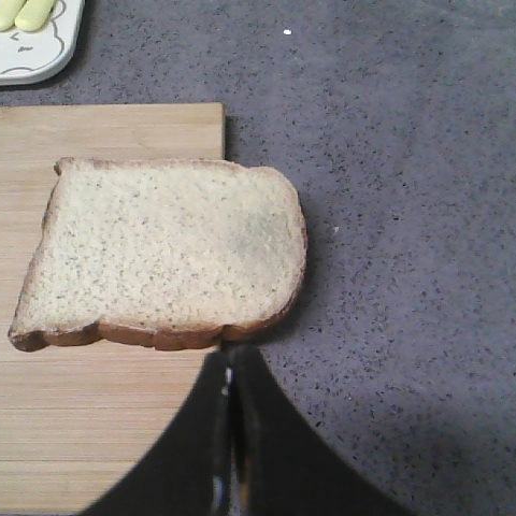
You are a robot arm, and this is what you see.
- width of the bread at pixel (162,253)?
- Maybe 13.7 cm.
- what is distance of the bread at pixel (162,253) to the camera
- Estimated at 26.7 cm.
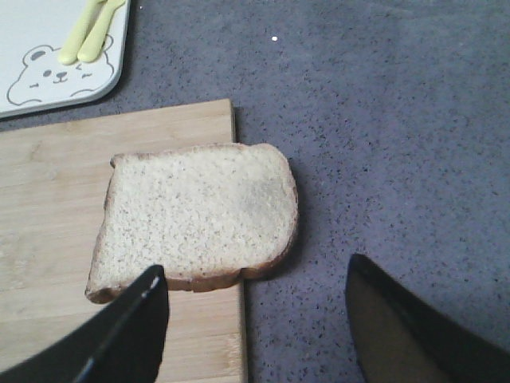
- what is distance of the bread at pixel (208,211) to the camera
- Estimated at 26.9 cm.
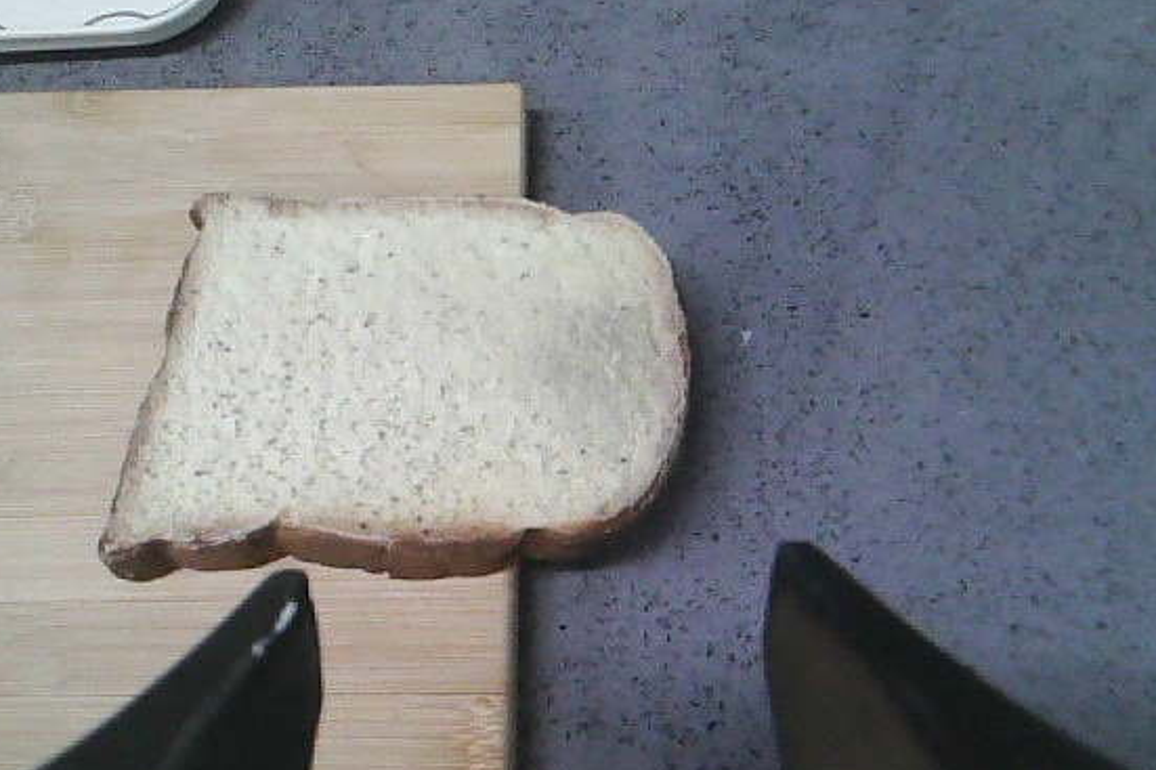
- what is distance of the bread at pixel (403,387) to the camera
- Estimated at 26.4 cm.
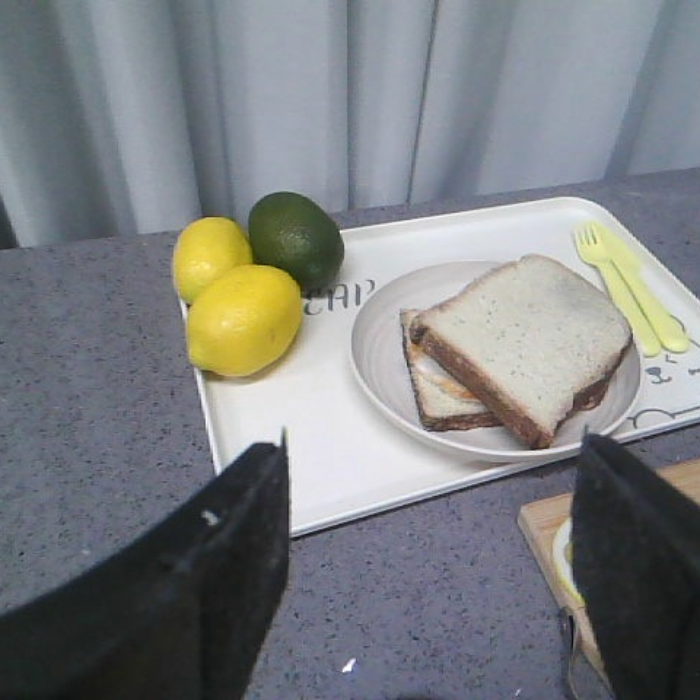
- what is distance of the bread at pixel (533,339) to the camera
- Estimated at 45.2 cm.
